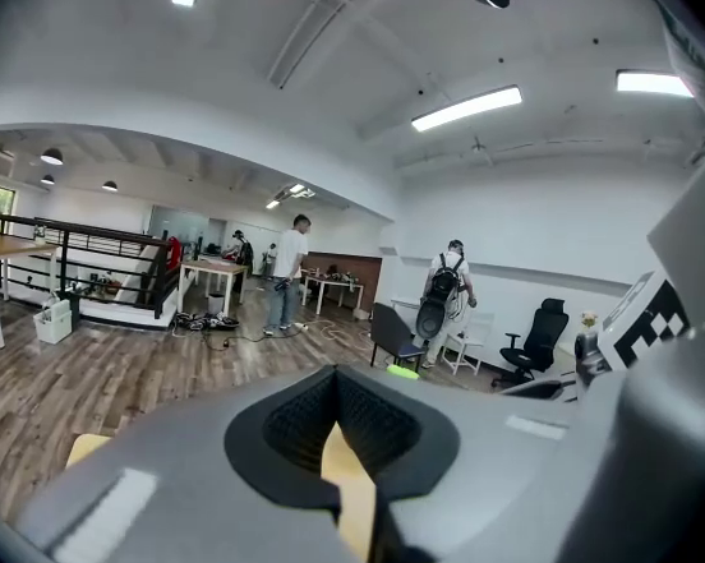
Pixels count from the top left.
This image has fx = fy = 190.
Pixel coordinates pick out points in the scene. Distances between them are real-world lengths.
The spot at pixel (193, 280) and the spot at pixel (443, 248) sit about 5.83 m from each other.
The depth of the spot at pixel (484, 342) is 2.35 m.
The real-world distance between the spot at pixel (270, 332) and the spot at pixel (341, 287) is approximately 3.22 m.
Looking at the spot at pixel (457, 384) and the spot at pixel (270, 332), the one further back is the spot at pixel (270, 332).
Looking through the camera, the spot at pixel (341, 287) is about 5.56 m away.
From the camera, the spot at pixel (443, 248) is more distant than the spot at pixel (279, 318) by 0.58 m.
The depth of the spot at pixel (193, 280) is 4.10 m.
